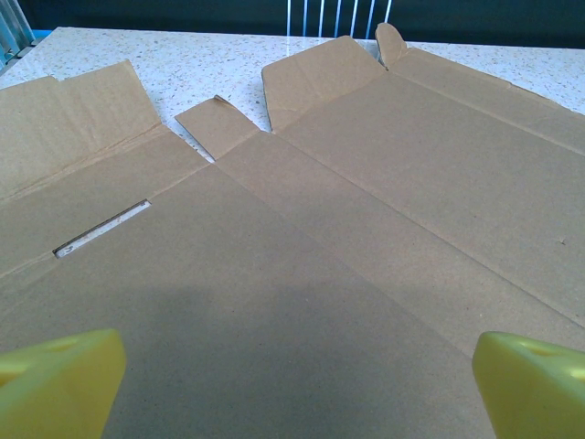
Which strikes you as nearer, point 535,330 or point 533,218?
point 535,330

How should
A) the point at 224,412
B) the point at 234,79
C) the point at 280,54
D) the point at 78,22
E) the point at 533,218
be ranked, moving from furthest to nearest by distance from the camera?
the point at 78,22 > the point at 280,54 > the point at 234,79 > the point at 533,218 > the point at 224,412

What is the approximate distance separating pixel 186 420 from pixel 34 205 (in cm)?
16.6

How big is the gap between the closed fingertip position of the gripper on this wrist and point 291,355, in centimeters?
7.5

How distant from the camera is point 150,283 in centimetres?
18.5

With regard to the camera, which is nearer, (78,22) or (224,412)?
(224,412)

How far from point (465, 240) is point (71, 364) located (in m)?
0.203

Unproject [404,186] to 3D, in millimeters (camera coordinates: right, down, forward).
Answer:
(76, -22, 240)

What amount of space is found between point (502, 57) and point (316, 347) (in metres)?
0.383

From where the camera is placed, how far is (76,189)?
0.228 metres

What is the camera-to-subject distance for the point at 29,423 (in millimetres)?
63

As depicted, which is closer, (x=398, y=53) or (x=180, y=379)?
(x=180, y=379)

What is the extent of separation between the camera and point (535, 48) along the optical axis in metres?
0.398

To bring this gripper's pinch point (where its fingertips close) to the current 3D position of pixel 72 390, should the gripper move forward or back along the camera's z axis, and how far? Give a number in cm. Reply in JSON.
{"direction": "back", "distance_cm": 1.9}

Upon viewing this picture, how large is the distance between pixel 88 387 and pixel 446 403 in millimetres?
139

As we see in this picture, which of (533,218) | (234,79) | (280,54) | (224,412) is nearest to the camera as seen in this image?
(224,412)

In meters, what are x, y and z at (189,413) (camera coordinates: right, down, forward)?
(-0.042, 0.080, 0.145)

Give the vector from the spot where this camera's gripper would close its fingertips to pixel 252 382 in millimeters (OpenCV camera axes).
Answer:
(-19, 37, 61)

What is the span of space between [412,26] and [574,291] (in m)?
0.339

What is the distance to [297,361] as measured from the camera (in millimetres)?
161

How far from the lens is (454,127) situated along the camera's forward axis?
28.8 centimetres

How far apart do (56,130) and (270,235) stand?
160 millimetres

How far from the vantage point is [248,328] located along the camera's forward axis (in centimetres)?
17.0

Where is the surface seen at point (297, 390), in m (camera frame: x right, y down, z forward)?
(0.002, 0.074, 0.153)

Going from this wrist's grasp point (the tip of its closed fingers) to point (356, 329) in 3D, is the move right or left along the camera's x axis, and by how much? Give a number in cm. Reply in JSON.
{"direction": "right", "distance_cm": 3.0}

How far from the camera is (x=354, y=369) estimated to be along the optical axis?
0.522ft

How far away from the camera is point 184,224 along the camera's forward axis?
0.693 feet
